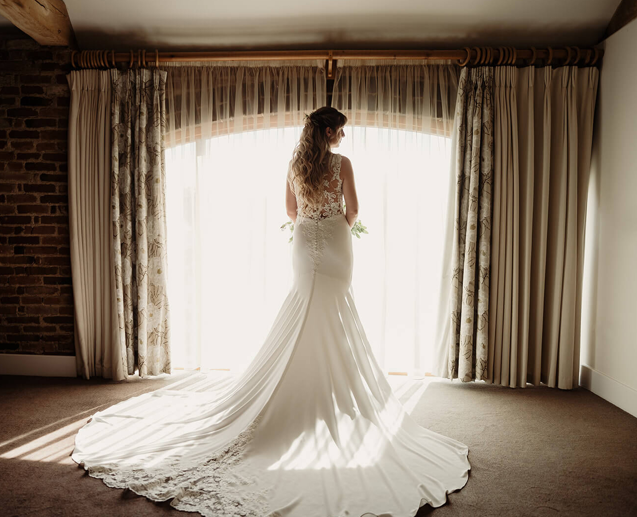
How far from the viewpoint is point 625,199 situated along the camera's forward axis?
3.29 m

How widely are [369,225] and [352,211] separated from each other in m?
0.93

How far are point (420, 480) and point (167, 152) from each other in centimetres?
309

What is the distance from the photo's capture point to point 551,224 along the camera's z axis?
366cm

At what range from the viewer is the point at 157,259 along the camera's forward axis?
12.5 ft

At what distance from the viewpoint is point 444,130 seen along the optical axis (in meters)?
3.79

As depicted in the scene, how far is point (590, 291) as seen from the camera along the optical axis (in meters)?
3.68

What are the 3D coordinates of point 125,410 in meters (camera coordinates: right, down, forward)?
(-1.22, 0.96, 3.03)

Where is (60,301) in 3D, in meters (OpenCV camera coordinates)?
(-2.13, 0.35, 3.95)

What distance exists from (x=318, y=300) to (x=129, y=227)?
1902mm

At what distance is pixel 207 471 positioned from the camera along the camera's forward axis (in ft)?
7.17

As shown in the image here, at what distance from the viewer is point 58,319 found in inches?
156

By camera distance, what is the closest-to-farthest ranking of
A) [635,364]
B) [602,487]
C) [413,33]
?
[602,487], [635,364], [413,33]

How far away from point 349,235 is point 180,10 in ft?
7.39

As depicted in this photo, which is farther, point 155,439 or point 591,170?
point 591,170

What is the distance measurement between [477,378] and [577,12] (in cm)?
281

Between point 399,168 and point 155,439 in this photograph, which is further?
point 399,168

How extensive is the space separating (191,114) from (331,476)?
9.72ft

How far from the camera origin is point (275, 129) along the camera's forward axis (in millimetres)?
3843

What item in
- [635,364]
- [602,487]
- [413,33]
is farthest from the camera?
[413,33]

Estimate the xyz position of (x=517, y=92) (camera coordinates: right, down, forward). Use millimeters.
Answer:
(1531, -1277, 3662)

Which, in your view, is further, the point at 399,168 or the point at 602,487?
the point at 399,168

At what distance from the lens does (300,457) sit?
7.51 feet
